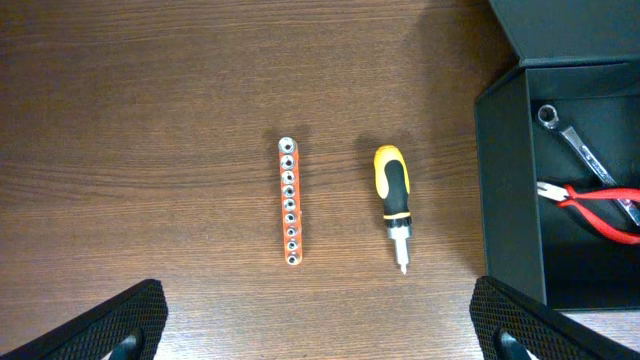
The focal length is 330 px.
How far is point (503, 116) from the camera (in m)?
0.273
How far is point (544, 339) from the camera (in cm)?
6.6
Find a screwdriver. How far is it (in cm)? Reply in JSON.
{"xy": [392, 175], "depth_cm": 28.8}
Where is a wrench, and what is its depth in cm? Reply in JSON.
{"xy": [547, 113], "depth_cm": 31.0}
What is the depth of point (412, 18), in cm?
33.2
